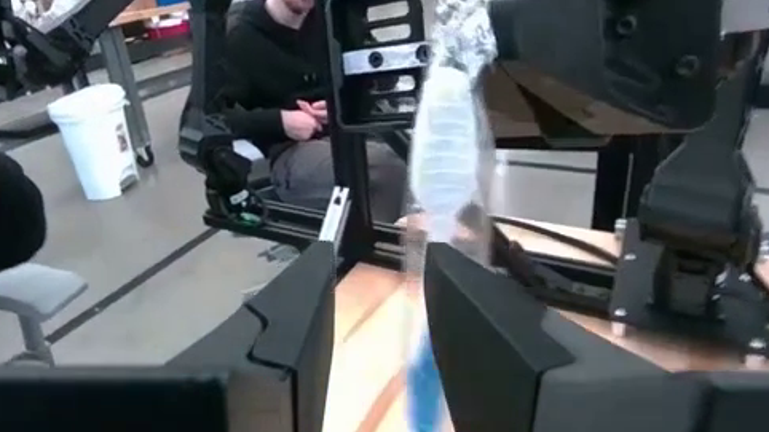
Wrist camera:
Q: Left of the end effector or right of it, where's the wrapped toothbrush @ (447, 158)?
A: Right
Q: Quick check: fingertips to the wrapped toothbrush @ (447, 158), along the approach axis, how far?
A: 9 millimetres
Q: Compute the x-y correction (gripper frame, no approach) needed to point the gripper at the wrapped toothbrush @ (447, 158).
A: Right: 14 millimetres, up: 20 millimetres
